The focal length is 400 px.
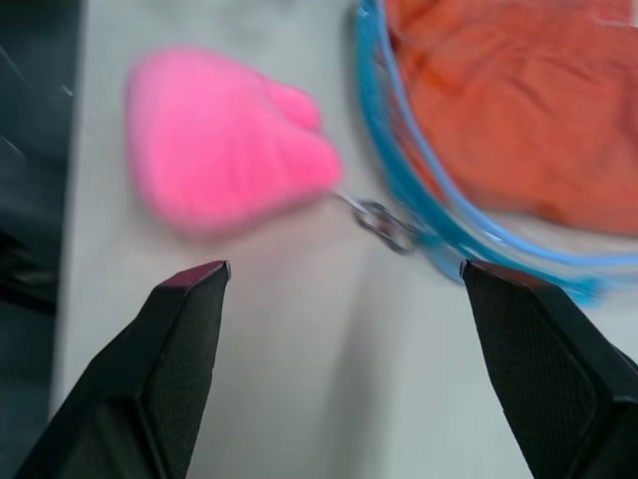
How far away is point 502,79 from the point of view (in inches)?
9.15

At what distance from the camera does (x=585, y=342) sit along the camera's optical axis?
62mm

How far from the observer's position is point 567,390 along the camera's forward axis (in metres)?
0.062

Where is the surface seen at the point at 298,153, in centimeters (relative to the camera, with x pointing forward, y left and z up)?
(15.3, 0.6, 3.3)

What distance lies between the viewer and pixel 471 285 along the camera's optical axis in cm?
9.9

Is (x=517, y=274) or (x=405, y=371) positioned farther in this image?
(x=405, y=371)

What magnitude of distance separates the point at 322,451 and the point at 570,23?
30.0cm

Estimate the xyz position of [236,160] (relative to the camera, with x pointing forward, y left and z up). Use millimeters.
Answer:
(146, 28, 29)

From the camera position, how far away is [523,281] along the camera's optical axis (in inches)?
3.01

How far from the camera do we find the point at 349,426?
0.152 meters

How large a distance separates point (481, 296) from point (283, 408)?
0.092 metres

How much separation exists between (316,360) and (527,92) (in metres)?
0.196

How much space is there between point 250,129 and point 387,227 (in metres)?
0.086

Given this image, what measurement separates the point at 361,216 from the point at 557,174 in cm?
10.7

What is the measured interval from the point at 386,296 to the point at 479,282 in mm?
87

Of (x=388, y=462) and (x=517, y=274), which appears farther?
(x=388, y=462)

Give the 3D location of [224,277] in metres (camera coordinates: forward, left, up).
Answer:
(0.098, 0.022, -0.010)

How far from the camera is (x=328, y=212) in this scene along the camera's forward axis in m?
0.196

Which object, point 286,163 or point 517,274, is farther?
point 286,163

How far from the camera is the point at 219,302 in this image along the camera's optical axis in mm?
94

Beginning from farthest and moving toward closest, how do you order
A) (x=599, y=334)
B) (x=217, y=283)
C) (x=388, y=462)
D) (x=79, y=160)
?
(x=79, y=160) > (x=388, y=462) > (x=217, y=283) > (x=599, y=334)

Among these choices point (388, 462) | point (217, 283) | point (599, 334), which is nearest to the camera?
point (599, 334)

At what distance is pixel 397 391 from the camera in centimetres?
15.9
